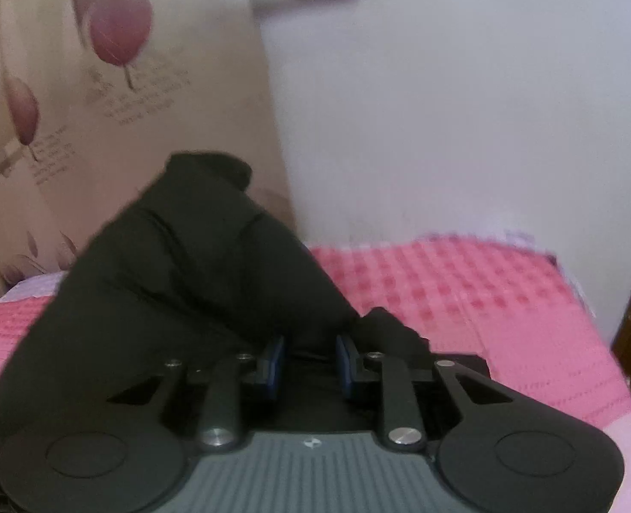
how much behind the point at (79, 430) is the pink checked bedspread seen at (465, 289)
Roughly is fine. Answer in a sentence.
Along the optical axis, the pink checked bedspread seen at (465, 289) lies beyond the point at (79, 430) by 24 centimeters.
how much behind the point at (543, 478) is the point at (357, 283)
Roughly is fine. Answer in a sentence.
Along the optical axis, the point at (357, 283) lies beyond the point at (543, 478) by 29 centimeters.
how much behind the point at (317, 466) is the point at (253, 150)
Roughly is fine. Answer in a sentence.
Along the optical axis, the point at (253, 150) lies beyond the point at (317, 466) by 26 centimeters.
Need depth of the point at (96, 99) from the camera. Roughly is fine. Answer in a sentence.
Looking through the camera, the point at (96, 99) is about 31 centimeters away.
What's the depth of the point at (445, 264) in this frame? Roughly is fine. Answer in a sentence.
The distance between the camera and the point at (445, 264) comes out to 32 centimeters.
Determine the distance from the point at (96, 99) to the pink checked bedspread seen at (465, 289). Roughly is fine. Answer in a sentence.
The straight-line distance between the point at (96, 99) and the pink checked bedspread seen at (465, 289) is 49 centimeters.
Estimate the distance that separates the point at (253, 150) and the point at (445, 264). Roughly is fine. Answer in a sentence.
The segment joining the point at (253, 150) and the point at (445, 264) has a length of 24 centimeters.
